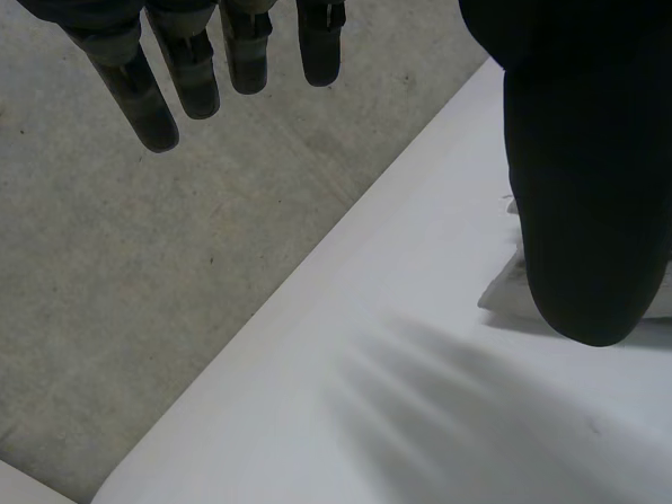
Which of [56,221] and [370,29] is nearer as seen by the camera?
[56,221]

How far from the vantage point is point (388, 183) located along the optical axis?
0.653 metres

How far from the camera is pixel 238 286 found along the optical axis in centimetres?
64.9

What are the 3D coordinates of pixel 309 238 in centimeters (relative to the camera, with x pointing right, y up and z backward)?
(-4.1, 2.1, -68.0)

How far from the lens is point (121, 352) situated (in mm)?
600

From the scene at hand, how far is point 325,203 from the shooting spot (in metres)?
0.686

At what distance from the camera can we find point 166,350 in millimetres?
621

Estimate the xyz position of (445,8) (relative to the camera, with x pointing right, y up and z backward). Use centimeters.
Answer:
(18.2, 40.4, -73.1)

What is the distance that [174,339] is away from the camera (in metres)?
0.624

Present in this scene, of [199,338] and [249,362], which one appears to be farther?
[199,338]

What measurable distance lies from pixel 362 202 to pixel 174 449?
0.414 meters

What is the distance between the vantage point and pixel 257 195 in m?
0.649

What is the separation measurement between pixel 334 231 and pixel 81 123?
364 mm

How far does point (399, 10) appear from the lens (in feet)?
2.302

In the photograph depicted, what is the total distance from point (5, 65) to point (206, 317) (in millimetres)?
396

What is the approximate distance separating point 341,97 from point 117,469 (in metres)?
0.620

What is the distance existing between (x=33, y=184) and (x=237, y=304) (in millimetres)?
302

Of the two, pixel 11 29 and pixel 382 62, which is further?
pixel 382 62

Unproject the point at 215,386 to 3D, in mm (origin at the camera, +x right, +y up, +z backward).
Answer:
(-150, -168, -549)

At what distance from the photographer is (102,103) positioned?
1.864 ft

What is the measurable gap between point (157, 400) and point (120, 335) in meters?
0.108
